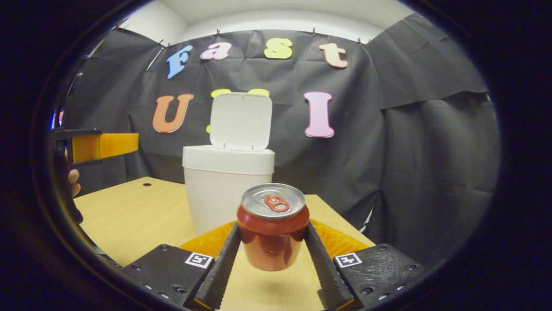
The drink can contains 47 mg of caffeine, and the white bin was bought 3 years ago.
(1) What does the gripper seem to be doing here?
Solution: It seems to be putting a drink can into a white bin with its lid open.
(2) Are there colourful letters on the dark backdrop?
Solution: Yes, there are
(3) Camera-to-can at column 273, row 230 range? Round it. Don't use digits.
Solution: ten centimetres
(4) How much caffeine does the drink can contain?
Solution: 47 mg
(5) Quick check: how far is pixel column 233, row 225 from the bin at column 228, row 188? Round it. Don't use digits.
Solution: seventeen centimetres
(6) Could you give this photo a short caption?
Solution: Gripper holding a red can
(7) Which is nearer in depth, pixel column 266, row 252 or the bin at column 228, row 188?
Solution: pixel column 266, row 252
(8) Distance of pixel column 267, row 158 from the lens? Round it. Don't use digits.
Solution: thirty centimetres
